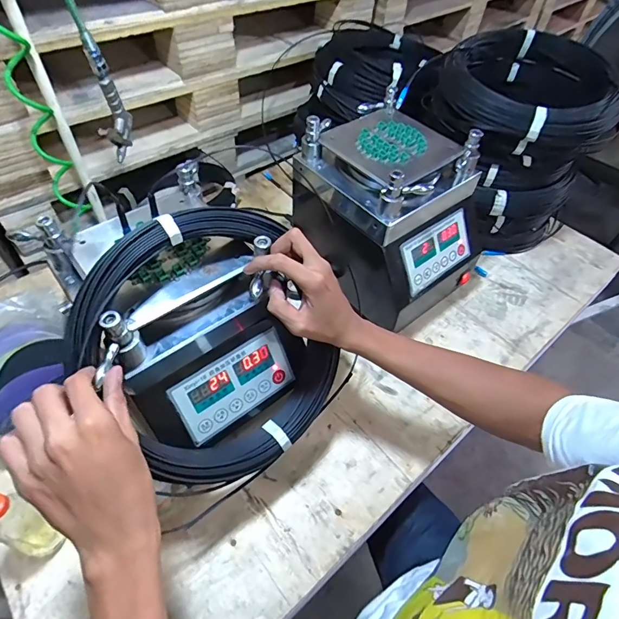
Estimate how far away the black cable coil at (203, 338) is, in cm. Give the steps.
Opposite edges: (201, 208), (201, 485)
True size ≈ 32.1 cm
Size in the image = 485 - 208 = 277 px
Focal length ≈ 410 px
Depth = focal length · true size / size in the image = 410 · 32.1 / 277 = 47.5 cm
